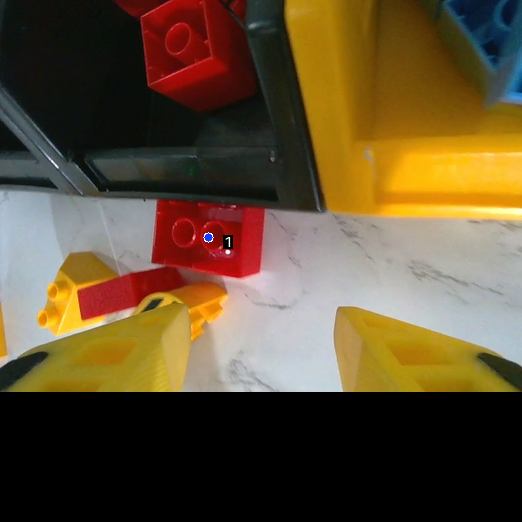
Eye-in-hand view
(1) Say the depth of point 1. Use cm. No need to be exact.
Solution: Roughly 14 cm.
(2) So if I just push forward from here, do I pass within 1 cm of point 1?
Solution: No.
